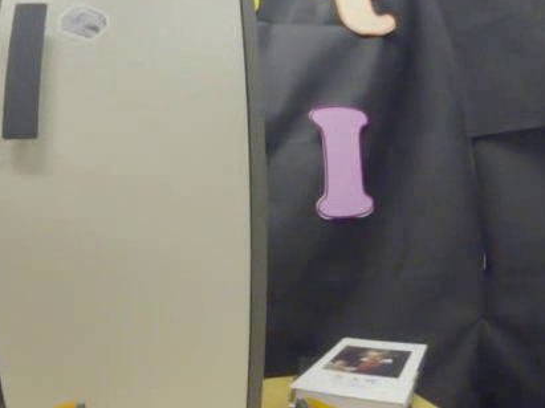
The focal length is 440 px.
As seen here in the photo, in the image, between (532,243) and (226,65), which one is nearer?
(226,65)

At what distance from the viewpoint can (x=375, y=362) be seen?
670 millimetres

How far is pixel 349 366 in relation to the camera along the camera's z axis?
2.185ft

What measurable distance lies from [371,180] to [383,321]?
15.29 inches

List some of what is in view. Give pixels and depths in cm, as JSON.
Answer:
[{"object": "dark handle", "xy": [23, 70], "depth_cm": 32.0}]

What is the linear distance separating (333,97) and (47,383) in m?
0.898

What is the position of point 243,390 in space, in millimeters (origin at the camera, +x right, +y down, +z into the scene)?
(-23, 221, 406)

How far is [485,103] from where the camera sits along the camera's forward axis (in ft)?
3.277

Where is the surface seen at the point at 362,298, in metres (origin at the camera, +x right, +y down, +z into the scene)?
(0.225, 0.253, 0.991)

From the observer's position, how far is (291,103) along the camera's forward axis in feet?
3.119

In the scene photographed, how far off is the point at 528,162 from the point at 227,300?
892 millimetres

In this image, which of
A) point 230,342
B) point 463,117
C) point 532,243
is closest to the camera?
point 230,342

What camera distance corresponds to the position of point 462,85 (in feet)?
3.447

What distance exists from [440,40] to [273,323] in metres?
0.977

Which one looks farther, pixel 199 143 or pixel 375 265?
pixel 375 265

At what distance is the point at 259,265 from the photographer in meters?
0.419

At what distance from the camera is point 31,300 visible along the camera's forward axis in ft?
1.088

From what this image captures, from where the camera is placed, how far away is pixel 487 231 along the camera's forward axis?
102.3cm
